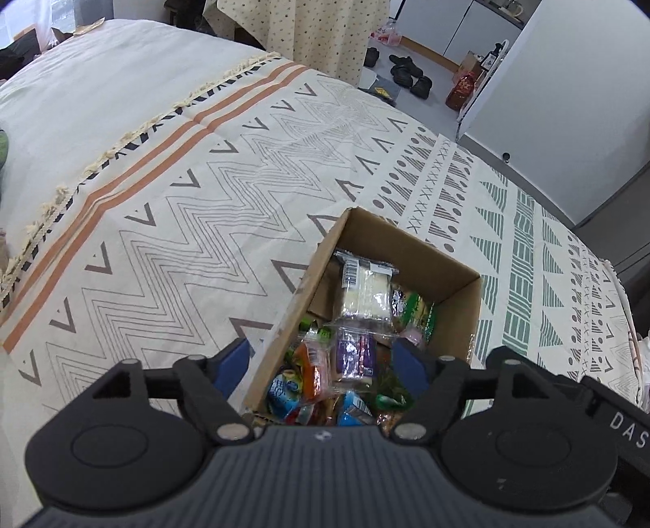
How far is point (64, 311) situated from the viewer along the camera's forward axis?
24.9 centimetres

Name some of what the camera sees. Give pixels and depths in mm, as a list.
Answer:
- cardboard box (459, 284): 290 mm
- patterned bedspread (183, 203): 346 mm

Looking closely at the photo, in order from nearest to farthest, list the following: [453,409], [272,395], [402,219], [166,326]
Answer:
[453,409]
[272,395]
[166,326]
[402,219]

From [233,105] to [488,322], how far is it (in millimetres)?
536

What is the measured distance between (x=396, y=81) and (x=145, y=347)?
1.87 m

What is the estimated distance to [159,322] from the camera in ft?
0.89

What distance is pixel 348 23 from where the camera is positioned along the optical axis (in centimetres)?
60.3

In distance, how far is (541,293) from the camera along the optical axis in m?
0.43

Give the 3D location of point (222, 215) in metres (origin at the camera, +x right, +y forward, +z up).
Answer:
(-0.121, 0.348, 0.067)

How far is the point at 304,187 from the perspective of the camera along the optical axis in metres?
0.40

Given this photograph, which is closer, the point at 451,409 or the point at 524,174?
the point at 451,409

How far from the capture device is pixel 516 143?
1240mm

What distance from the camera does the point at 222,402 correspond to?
71 millimetres

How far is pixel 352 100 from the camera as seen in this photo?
0.54 m

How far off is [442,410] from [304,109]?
54.3cm

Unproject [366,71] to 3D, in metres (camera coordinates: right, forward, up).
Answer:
(0.266, 1.513, 1.193)

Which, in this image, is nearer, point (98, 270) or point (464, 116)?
point (98, 270)

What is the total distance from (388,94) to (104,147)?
150.7 centimetres
